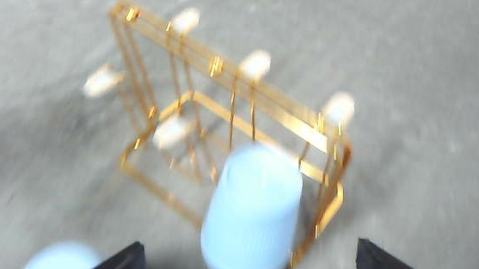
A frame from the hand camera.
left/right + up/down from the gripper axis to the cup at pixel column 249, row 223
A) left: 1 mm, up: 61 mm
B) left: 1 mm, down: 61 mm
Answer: B
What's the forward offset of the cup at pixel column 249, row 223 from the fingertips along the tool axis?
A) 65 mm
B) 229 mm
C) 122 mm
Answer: C
